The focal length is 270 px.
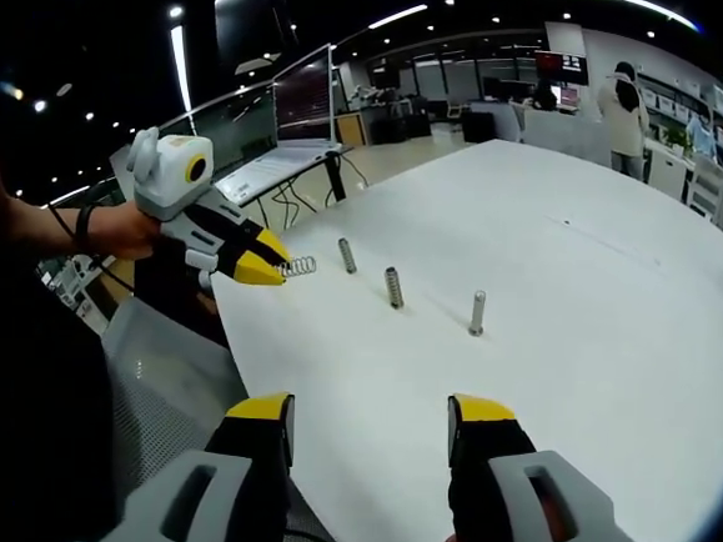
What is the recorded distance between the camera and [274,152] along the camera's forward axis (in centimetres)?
70.8

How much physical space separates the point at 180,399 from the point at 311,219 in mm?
494

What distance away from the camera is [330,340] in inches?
12.42

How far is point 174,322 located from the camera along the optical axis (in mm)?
284

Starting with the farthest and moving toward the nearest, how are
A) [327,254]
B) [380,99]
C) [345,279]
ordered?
[380,99]
[327,254]
[345,279]

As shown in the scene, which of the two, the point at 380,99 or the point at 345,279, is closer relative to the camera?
the point at 345,279

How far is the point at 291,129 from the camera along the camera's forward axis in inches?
25.30

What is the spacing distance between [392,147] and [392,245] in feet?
14.866

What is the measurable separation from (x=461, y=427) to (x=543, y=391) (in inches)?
7.76

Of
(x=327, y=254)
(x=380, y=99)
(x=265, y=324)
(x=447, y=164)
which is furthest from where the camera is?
(x=380, y=99)

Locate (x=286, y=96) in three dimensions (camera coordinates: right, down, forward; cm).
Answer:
(-21.1, -49.4, 60.9)

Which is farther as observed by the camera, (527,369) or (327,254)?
(327,254)

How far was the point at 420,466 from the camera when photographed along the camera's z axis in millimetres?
176

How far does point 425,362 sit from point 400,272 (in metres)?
0.158

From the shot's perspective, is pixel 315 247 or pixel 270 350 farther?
pixel 315 247

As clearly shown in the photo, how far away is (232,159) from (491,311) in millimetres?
6231

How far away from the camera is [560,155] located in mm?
724

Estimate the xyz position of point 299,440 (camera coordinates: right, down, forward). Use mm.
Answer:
(-63, 166, 218)

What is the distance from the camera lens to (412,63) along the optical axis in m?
4.411

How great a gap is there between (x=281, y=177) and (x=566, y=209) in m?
0.598

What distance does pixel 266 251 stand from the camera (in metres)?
0.249

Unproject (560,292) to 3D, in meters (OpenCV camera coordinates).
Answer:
(0.263, 0.025, 0.279)

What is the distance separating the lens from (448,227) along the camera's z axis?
1.494 feet
